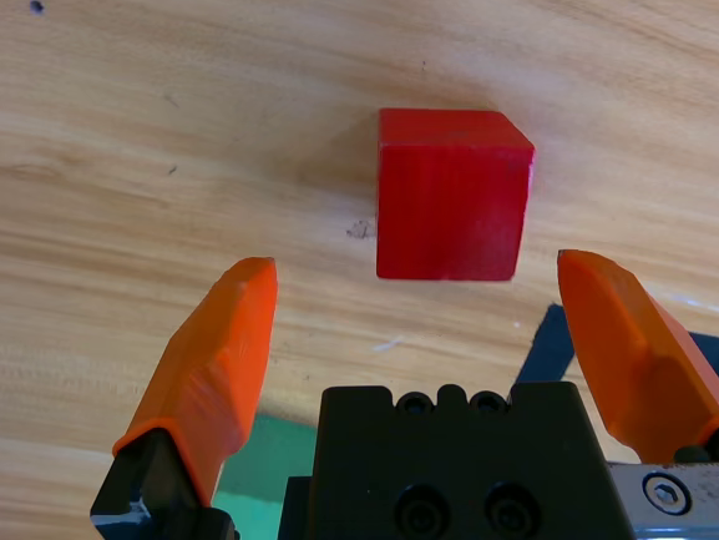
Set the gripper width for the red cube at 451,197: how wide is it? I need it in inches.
1.6 in

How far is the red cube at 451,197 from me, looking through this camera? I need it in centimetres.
12.9 cm

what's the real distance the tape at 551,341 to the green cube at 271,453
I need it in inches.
5.0 in

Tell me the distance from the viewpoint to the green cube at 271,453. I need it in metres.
0.207 m

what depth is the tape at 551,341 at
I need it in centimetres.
20.4 cm

